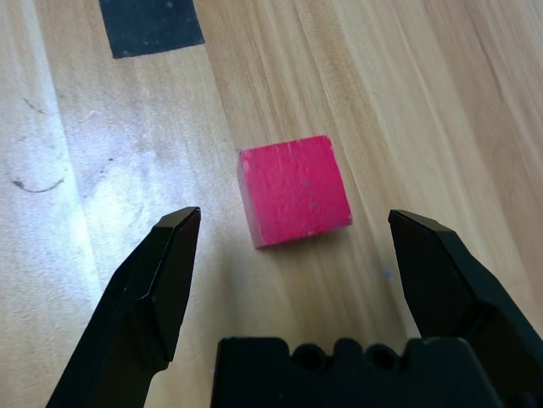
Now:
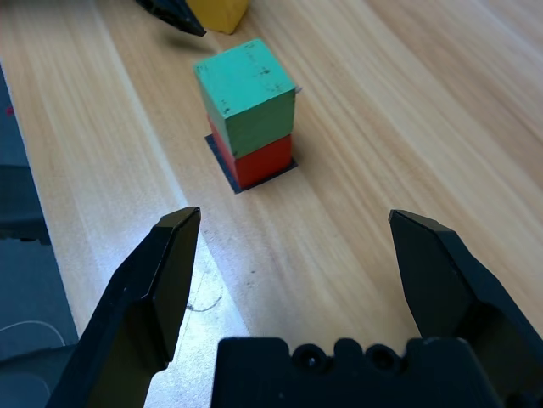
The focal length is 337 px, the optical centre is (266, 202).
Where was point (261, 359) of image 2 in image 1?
on the gripper
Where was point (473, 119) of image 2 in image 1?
[437, 41]
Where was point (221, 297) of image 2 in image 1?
[62, 180]
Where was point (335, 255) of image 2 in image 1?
[217, 162]
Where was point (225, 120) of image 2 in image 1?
out of view
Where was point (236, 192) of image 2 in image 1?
[115, 56]
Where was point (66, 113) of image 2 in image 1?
out of view
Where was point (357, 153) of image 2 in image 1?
[284, 46]
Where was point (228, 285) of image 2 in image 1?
[75, 168]
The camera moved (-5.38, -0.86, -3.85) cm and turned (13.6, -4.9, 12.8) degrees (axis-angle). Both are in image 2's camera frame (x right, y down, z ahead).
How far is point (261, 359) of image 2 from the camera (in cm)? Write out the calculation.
In image 1: it moves with the camera, so can't triangulate
Depth by eye ≈ 6.0 cm
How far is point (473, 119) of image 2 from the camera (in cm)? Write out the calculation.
In image 1: (437, 41)
Lens distortion: small
Corrected for the turn = (437, 41) rotated by (-13.6, 4.9, -12.8) degrees = (427, 92)
Parallax in x = 427 − 473 = -46 px
Pixels from centre = 427 − 266 = 161 px
Depth = (focal length × move right − pixels from centre × move ahead) ÷ parallax = (337 × (-5.38) − 161 × (-3.85)) ÷ (-46) = (-1813.06 − (-619.85)) ÷ (-46) = -1193.21 ÷ (-46) = 25.9 cm
